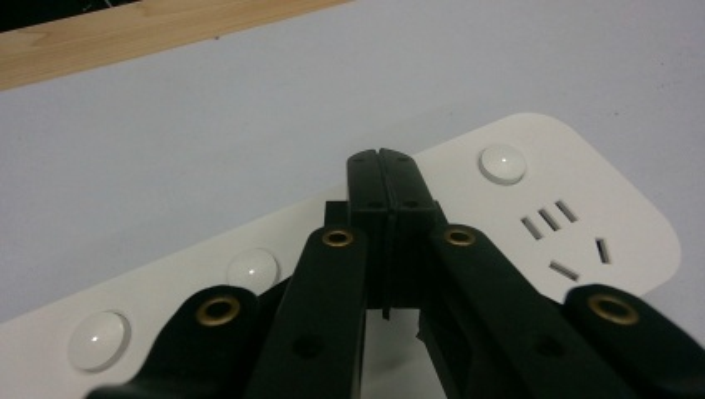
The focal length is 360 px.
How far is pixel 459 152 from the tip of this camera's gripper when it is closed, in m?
0.03

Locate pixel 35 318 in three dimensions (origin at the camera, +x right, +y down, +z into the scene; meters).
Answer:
(-0.086, 0.032, 0.097)

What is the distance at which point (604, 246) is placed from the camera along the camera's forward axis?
0.331 feet

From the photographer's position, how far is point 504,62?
19.0 centimetres

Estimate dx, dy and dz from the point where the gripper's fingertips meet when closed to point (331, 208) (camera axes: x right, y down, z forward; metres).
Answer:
(-0.015, 0.000, -0.016)

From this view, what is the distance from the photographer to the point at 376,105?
17.8 centimetres

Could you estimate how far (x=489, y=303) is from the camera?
59 mm

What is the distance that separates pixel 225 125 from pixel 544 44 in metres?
0.18

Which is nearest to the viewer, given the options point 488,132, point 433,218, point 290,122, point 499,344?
point 499,344

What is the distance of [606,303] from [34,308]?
17.7 centimetres

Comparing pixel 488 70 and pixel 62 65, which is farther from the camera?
pixel 62 65

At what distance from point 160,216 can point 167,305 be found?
0.06 metres

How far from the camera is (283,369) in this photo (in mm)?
47

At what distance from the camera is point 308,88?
18.5cm

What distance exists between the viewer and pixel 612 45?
19.5 cm

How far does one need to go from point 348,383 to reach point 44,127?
21.2 cm

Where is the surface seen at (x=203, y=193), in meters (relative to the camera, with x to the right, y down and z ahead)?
(-0.064, -0.003, 0.155)

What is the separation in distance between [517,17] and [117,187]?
0.757 feet

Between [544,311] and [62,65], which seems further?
[62,65]

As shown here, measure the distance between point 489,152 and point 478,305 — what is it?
0.07 m

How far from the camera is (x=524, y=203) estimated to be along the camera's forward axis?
0.11 metres

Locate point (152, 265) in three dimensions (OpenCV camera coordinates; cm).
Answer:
(-5.8, 1.9, 10.4)

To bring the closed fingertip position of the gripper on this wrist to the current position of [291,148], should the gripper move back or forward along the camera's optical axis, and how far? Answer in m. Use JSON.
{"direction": "forward", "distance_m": 0.054}

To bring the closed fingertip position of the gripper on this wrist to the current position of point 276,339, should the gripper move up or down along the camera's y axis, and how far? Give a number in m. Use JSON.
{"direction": "down", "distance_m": 0.018}

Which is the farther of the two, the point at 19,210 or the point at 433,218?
the point at 19,210

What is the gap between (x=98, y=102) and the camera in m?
0.19

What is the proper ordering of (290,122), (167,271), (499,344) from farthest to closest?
(290,122)
(167,271)
(499,344)
